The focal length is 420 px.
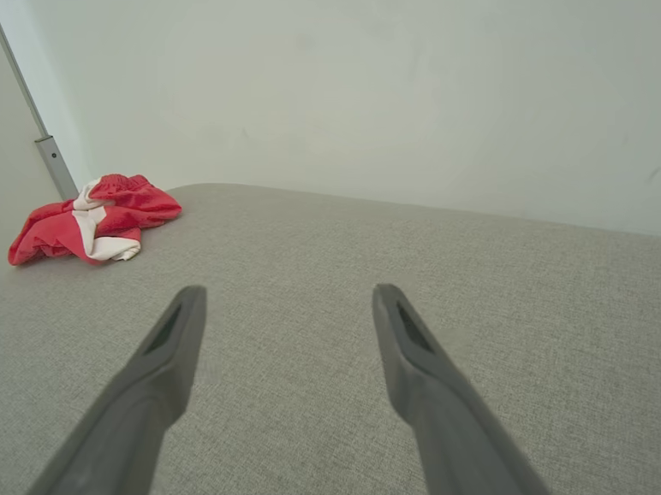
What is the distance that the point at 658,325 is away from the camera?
0.243 m

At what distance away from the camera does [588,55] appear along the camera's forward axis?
1.410 ft

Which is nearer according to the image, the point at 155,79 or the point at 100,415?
the point at 100,415

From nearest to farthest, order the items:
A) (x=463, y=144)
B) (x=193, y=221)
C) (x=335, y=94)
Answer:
(x=193, y=221)
(x=463, y=144)
(x=335, y=94)

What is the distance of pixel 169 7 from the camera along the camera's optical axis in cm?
67.1

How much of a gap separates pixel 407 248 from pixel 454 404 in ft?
0.912

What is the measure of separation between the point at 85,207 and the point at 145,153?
0.491 metres

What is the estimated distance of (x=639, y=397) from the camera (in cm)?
20.3

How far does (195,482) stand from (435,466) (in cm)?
16.7

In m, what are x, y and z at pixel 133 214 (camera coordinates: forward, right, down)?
(0.434, -0.209, -0.036)

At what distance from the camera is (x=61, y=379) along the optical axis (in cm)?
26.7

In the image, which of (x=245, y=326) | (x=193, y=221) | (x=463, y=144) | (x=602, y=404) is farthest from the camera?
(x=463, y=144)

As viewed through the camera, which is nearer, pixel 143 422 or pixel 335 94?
pixel 143 422

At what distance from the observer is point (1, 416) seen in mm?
252

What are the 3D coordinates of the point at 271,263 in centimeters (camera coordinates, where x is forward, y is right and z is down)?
(34.6, -4.9, 1.3)

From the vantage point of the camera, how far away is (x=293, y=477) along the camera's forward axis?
0.622ft

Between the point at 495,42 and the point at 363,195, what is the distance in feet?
0.864

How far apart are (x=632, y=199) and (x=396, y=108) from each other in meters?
0.287

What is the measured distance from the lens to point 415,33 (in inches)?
19.84

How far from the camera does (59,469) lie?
0.058 meters

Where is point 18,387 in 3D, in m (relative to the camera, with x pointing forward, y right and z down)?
(0.270, -0.214, 0.096)

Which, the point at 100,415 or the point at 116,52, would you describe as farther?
the point at 116,52

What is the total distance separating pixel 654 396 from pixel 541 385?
49 millimetres
